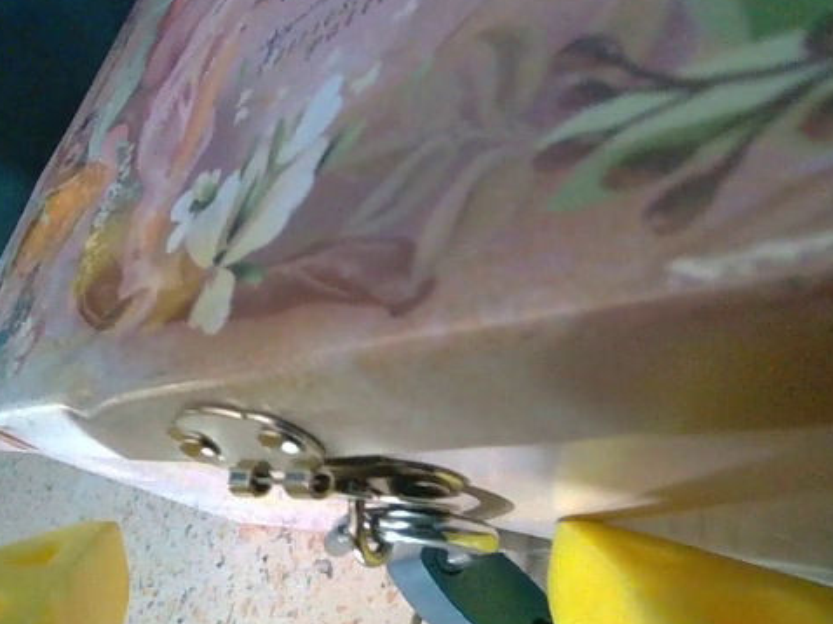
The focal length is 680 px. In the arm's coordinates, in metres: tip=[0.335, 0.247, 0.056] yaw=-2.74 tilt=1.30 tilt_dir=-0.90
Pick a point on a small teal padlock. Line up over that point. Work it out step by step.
Small teal padlock: at (473, 598)
Going straight down, the gripper lands at: (401, 580)
Error right in the picture ≈ 0.006 m
Error up in the picture ≈ -0.001 m
Picture right, in the arm's axes = (cos(yaw), sin(yaw)) = (cos(-2.74), sin(-2.74)) = (-0.920, -0.391)
Picture up, in the arm's axes = (-sin(yaw), cos(yaw)) = (0.391, -0.920)
Move = error right × picture right + error up × picture up = 0.006 × (-0.920, -0.391) + (-0.001) × (0.391, -0.920) = (-0.006, -0.001) m
Goal = tip + move = (0.335, 0.247) + (-0.006, -0.001) = (0.329, 0.246) m
Length of the move = √((-0.006)² + (-0.001)²) = 0.006 m
Lined up already (within 0.02 m)? 0.006 < 0.02, so yes
